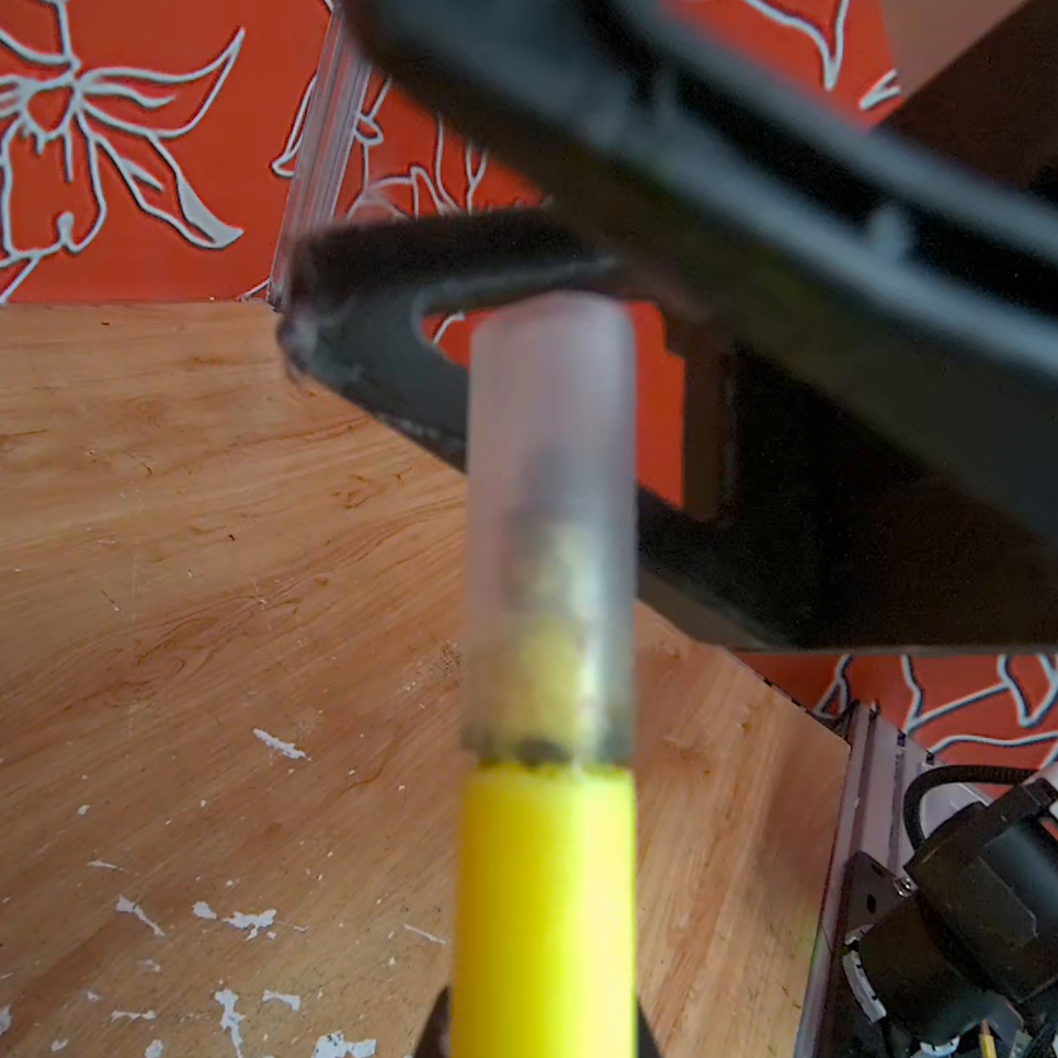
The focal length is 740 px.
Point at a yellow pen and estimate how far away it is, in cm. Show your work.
Location: (542, 980)
Opposite edges: (464, 789), (634, 789)
Size in the image = 634 - 464 = 170 px
Real size ≈ 1.4 cm
Distance = focal length * real size / size in the image = 740 * 1.4 / 170 = 6.1 cm
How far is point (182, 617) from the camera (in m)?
0.412
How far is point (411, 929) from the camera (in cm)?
33.5
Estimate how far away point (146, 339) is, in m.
0.617
